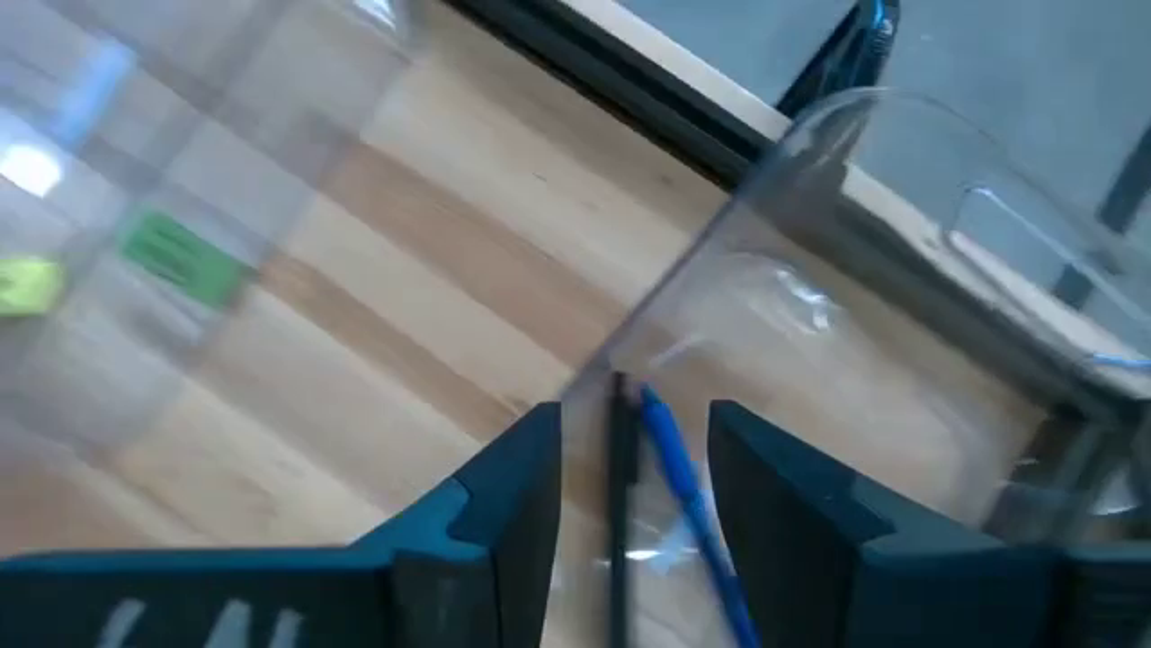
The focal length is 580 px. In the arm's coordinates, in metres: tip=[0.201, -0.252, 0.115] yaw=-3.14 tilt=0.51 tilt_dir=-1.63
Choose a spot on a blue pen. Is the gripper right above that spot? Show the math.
Blue pen: pixel (693, 513)
Where the gripper would land: (601, 417)
Offset right in the picture ≈ 0.036 m
Offset up in the picture ≈ -0.037 m
Picture right, in the arm's axes = (cos(yaw), sin(yaw)) = (cos(-3.14), sin(-3.14)) = (-1.000, -0.002)
Picture up, in the arm's axes = (-sin(yaw), cos(yaw)) = (0.002, -1.000)
Move = offset right × picture right + offset up × picture up = 0.036 × (-1.000, -0.002) + (-0.037) × (0.002, -1.000) = (-0.036, 0.037) m
Goal = tip + move = (0.201, -0.252) + (-0.036, 0.037) = (0.165, -0.215) m
Length of the move = √((-0.036)² + 0.037²) = 0.052 m
Lined up (within 0.02 m)? 0.052 ≥ 0.02, so no
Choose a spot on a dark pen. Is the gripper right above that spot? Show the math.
Dark pen: pixel (619, 486)
Where the gripper would land: (601, 417)
Offset right in the picture ≈ 0.007 m
Offset up in the picture ≈ -0.027 m
Picture right, in the arm's axes = (cos(yaw), sin(yaw)) = (cos(-3.14), sin(-3.14)) = (-1.000, -0.002)
Picture up, in the arm's axes = (-sin(yaw), cos(yaw)) = (0.002, -1.000)
Move = offset right × picture right + offset up × picture up = 0.007 × (-1.000, -0.002) + (-0.027) × (0.002, -1.000) = (-0.007, 0.027) m
Goal = tip + move = (0.201, -0.252) + (-0.007, 0.027) = (0.194, -0.225) m
Length of the move = √((-0.007)² + 0.027²) = 0.028 m
Lined up (within 0.02 m)? 0.028 ≥ 0.02, so no
